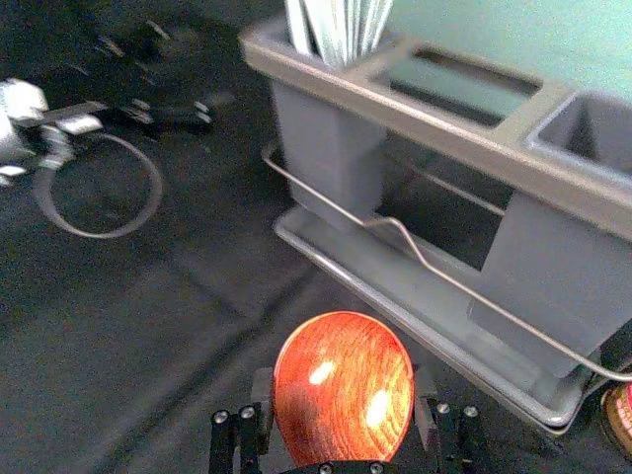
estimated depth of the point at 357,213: 271 mm.
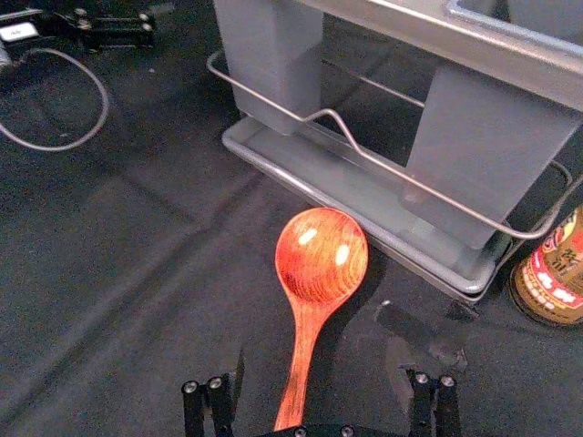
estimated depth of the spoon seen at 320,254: 246 mm.
